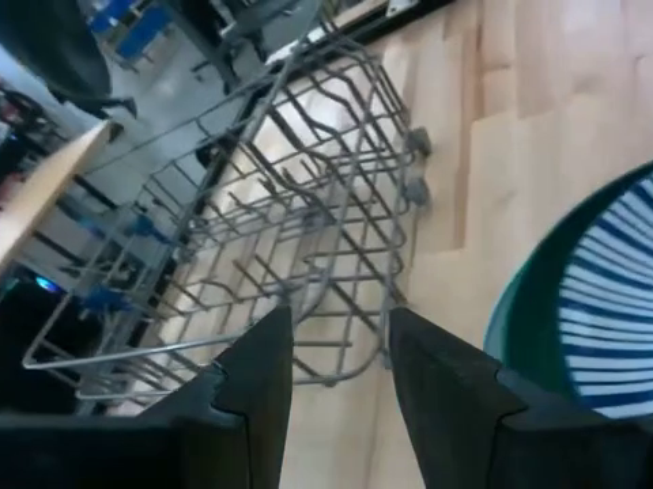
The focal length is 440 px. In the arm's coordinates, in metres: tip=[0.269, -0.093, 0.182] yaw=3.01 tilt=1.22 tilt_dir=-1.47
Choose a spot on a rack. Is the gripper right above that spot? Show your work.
Rack: pixel (272, 231)
Going straight down, the gripper lands: below the picture
Error right in the picture ≈ -0.176 m
Error up in the picture ≈ 0.327 m
Picture right, in the arm's axes = (cos(yaw), sin(yaw)) = (cos(3.01), sin(3.01)) = (-0.991, 0.131)
Picture up, in the arm's axes = (-sin(yaw), cos(yaw)) = (-0.131, -0.991)
Move = error right × picture right + error up × picture up = -0.176 × (-0.991, 0.131) + 0.327 × (-0.131, -0.991) = (0.132, -0.347) m
Target = tip + move = (0.269, -0.093) + (0.132, -0.347) = (0.401, -0.440) m
Distance to move = √(0.132² + (-0.347)²) = 0.371 m
Lined up (within 0.02 m)? 0.371 ≥ 0.02, so no
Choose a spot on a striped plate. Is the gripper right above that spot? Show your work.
Striped plate: pixel (652, 299)
Going straight down, the gripper lands: below the picture
Error right in the picture ≈ 0.095 m
Error up in the picture ≈ 0.071 m
Picture right, in the arm's axes = (cos(yaw), sin(yaw)) = (cos(3.01), sin(3.01)) = (-0.991, 0.131)
Picture up, in the arm's axes = (-sin(yaw), cos(yaw)) = (-0.131, -0.991)
Move = error right × picture right + error up × picture up = 0.095 × (-0.991, 0.131) + 0.071 × (-0.131, -0.991) = (-0.103, -0.058) m
Target = tip + move = (0.269, -0.093) + (-0.103, -0.058) = (0.166, -0.151) m
Distance to move = √((-0.103)² + (-0.058)²) = 0.118 m
Lined up (within 0.02 m)? 0.118 ≥ 0.02, so no
